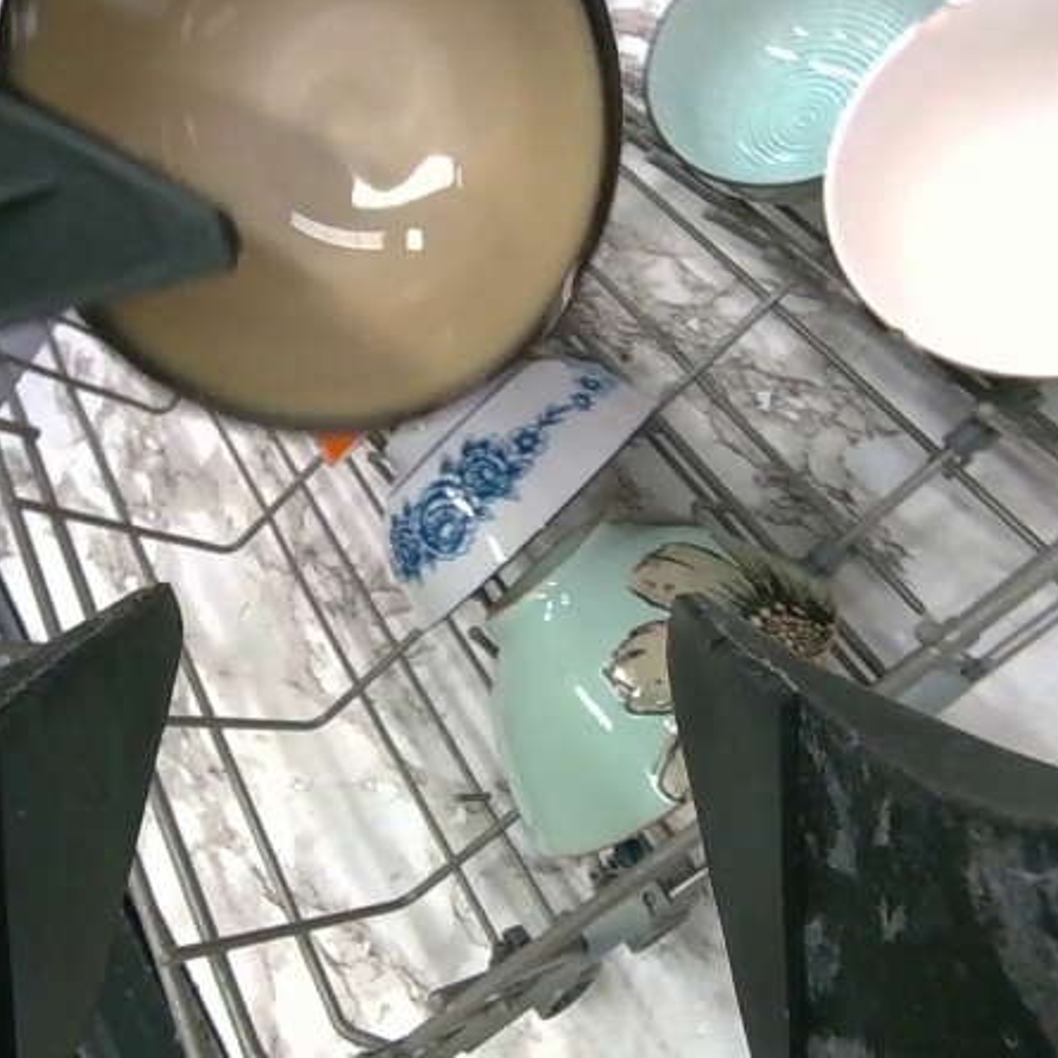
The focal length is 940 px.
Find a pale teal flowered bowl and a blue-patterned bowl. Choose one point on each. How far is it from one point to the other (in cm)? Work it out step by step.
Pale teal flowered bowl: at (602, 702), depth: about 24.7 cm
Blue-patterned bowl: at (505, 476), depth: about 28.9 cm
Difference in the image plane: about 6.5 cm
Depth difference = 28.9 - 24.7 = 4.2 cm
Distance = sqrt(difference in the image plane^2 + depth difference^2) = sqrt(6.5^2 + 4.2^2) = 7.7 cm
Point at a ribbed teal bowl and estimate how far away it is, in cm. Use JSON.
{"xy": [790, 36], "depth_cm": 35.7}
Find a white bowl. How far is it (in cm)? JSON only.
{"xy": [1030, 167], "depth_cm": 29.4}
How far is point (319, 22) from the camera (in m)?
0.189
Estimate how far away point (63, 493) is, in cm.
63.4
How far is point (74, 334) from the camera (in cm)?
67.0
